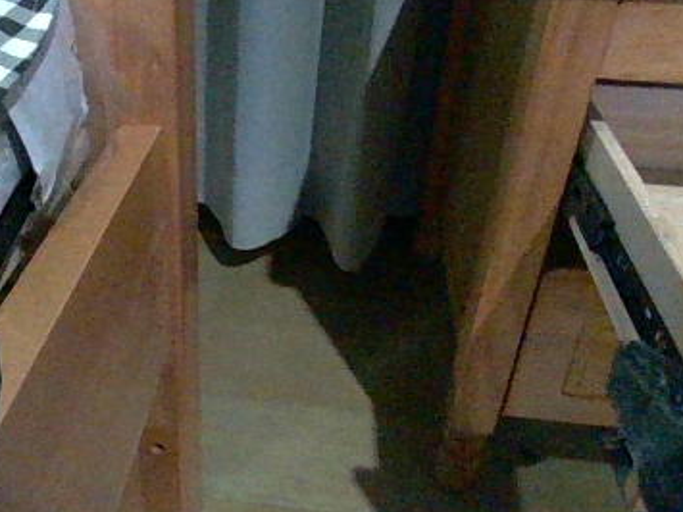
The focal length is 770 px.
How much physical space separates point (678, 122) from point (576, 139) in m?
0.060

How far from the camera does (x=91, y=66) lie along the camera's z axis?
14.84 inches

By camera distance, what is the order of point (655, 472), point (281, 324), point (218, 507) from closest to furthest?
point (655, 472) → point (218, 507) → point (281, 324)

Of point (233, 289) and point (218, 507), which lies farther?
point (233, 289)

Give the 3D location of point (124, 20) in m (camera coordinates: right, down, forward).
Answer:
(-0.107, -0.117, 0.364)

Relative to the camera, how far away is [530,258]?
0.537 meters

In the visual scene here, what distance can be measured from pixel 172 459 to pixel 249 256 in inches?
17.91

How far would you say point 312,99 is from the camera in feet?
2.851

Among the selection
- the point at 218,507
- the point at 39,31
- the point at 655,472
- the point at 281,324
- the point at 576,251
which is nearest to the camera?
the point at 655,472

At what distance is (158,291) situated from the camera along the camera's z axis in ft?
1.354

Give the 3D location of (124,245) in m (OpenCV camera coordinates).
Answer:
(-0.098, -0.005, 0.339)

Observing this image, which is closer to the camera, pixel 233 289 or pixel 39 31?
pixel 39 31

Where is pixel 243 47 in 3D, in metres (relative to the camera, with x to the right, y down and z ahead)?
(-0.103, -0.219, 0.788)

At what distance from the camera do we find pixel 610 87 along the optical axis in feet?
1.570

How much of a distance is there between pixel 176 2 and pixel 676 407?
32.8cm

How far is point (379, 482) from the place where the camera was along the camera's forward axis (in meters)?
0.716

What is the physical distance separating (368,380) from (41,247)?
562 mm

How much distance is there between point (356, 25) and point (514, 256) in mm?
360

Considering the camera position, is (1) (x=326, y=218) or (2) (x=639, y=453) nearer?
(2) (x=639, y=453)

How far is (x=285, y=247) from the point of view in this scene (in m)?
1.015

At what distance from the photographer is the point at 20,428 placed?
0.229 meters

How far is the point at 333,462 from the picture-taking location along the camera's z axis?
725 mm

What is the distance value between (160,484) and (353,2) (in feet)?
1.645
